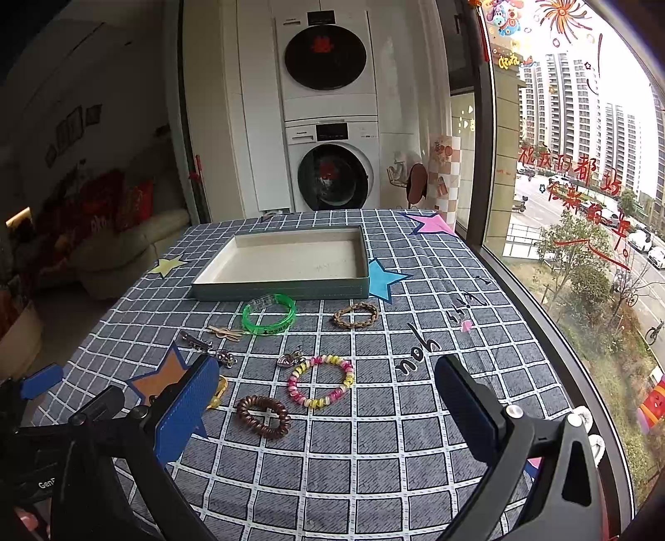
### Could you estimate how far the point at (160, 213) is from the camera?
Roughly 124.5 cm from the viewpoint.

### farther from camera: the point at (421, 109) or the point at (362, 253)?
The point at (421, 109) is the more distant one.

### The point at (357, 353) or the point at (139, 322): which one is nearer the camera?
That's the point at (357, 353).

